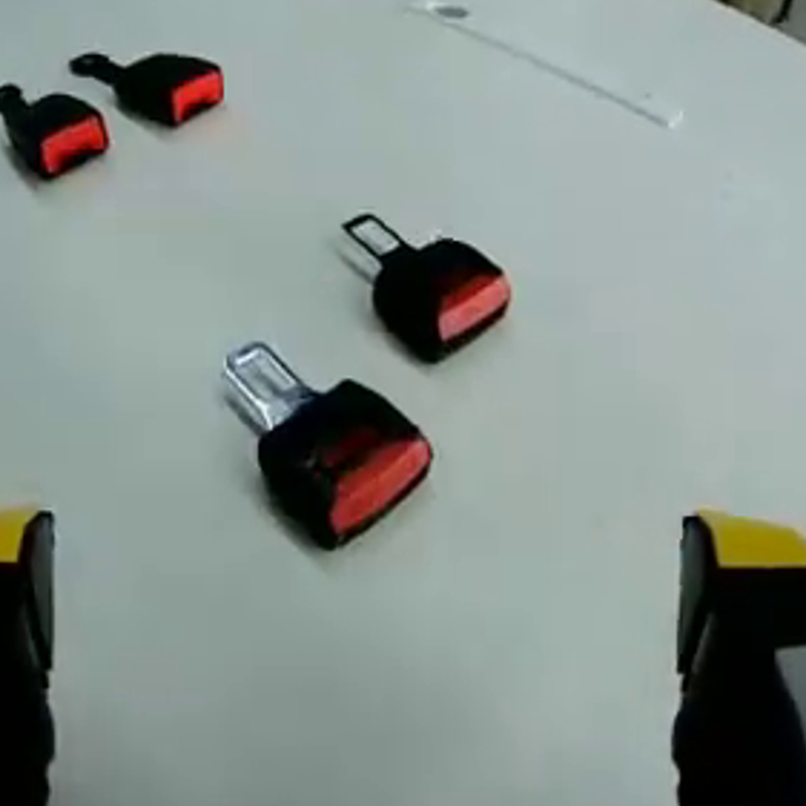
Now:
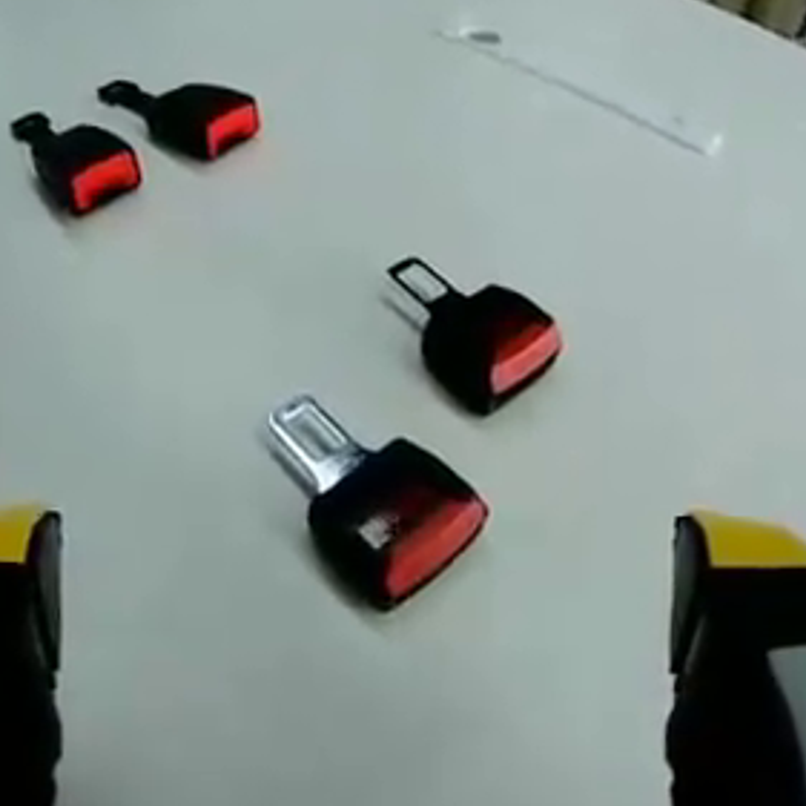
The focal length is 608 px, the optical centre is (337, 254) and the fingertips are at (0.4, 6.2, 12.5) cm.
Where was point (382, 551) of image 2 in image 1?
[327, 488]
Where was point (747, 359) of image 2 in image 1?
[704, 320]
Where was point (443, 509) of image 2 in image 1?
[388, 448]
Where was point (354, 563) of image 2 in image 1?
[300, 501]
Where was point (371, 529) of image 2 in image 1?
[316, 466]
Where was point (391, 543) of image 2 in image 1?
[336, 481]
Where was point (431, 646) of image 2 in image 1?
[377, 584]
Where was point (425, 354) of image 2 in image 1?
[376, 303]
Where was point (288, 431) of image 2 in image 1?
[239, 375]
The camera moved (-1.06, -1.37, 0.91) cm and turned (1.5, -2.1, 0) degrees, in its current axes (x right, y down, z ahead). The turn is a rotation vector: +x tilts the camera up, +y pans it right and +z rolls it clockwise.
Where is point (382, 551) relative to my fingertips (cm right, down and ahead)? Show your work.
Same point in image 1: (327, 488)
Lens distortion: too large to triangulate
Estimated depth: about 17.4 cm
Right of the camera: about 1.4 cm
Down from the camera: about 9.3 cm
Offset = (right, down, depth) - fingertips = (1.4, 9.3, 17.4) - (0.4, 6.2, 12.5) = (1.0, 3.1, 4.9) cm
Is that point where the fingertips would close? no
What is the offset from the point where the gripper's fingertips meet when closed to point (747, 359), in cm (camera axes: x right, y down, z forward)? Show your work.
Same point in image 1: (704, 320)
Lens distortion: too large to triangulate
Estimated depth: about 26.7 cm
Right of the camera: about 21.8 cm
Down from the camera: about 5.6 cm
Offset = (right, down, depth) - fingertips = (21.8, 5.6, 26.7) - (0.4, 6.2, 12.5) = (21.4, -0.6, 14.2) cm
Is that point where the fingertips would close? no
